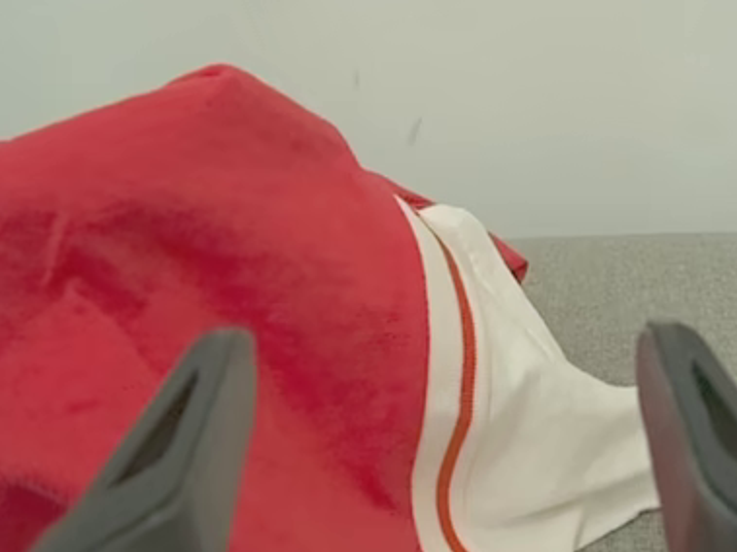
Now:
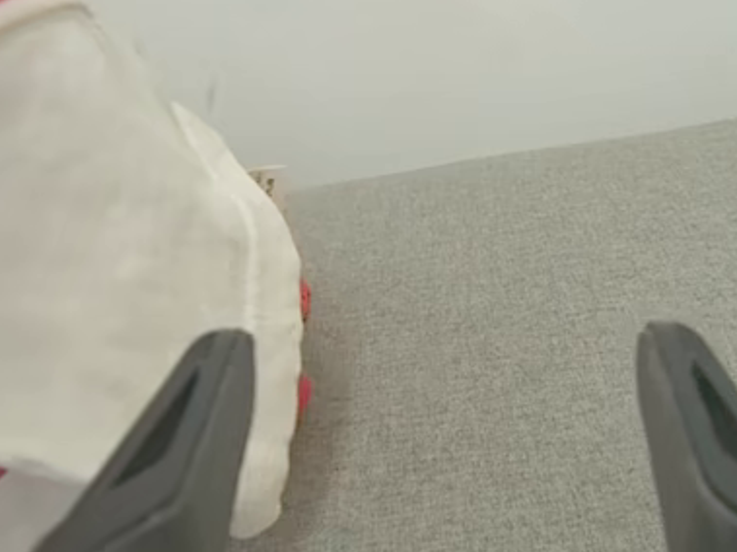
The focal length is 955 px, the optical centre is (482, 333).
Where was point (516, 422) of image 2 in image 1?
out of view
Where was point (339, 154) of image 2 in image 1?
[530, 204]
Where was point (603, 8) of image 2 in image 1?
out of view
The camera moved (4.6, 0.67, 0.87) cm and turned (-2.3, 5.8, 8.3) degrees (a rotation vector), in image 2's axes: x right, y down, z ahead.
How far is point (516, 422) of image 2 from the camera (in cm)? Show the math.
Match in image 1: out of view, so can't triangulate
Estimated depth ~ 26.4 cm
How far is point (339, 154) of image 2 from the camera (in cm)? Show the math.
Match in image 1: (530, 204)
Lens distortion: small
Without the rotation = (530, 204) rotated by (2.3, -5.8, -8.3) degrees = (411, 166)
Disparity in x = 411 - 339 = 72 px
Pixels from centre = 411 - 482 = -71 px
Depth = (focal length * move right - pixels from centre * move ahead) / disparity = (955 * 4.6 - (-71) * 0.87) / 72 = (4393 - (-61.77)) / 72 = 4454.77 / 72 = 61.9 cm
